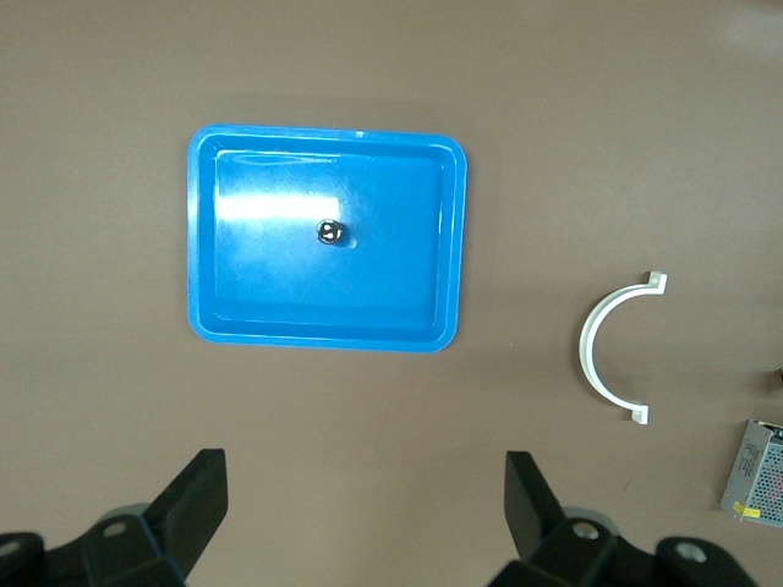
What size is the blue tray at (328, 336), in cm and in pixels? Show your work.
Actual size ≈ 33.5 cm
Opposite edges: (188, 233), (461, 244)
Apparent size = √((461 - 188)² + (244 - 233)²) = 273 px
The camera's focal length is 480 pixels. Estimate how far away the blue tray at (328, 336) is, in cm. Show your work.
Distance from the camera = focal length × actual size / apparent size = 480 × 33.5 / 273 = 58.9 cm
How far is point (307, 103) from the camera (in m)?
0.582
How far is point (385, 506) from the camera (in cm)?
64.6
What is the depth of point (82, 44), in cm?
57.0
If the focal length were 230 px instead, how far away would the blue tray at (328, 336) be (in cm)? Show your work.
Distance from the camera = focal length × actual size / apparent size = 230 × 33.5 / 273 = 28.2 cm
